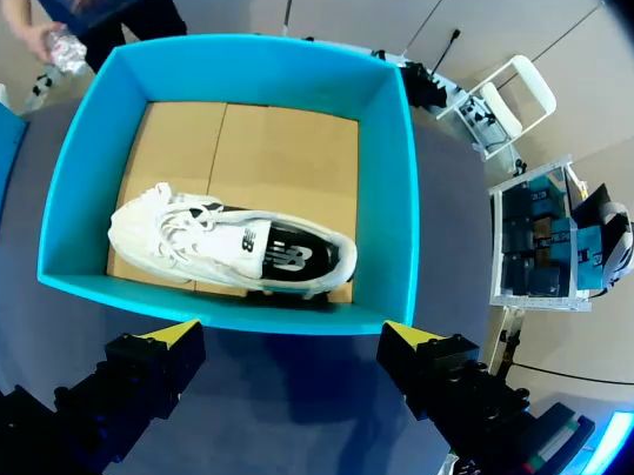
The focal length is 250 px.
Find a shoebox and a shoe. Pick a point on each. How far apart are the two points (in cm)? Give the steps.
Shoebox: pixel (285, 75), depth ≈ 27.9 cm
Shoe: pixel (180, 236), depth ≈ 22.4 cm
Gap across the image ≈ 23.4 cm
Depth gap = 27.9 − 22.4 = 5.5 cm
Distance = √(gap across the image² + depth gap²) = √(23.4² + 5.5²) = 24.0 cm
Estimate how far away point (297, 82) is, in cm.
29.1
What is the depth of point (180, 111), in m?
0.33
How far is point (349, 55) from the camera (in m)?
0.23
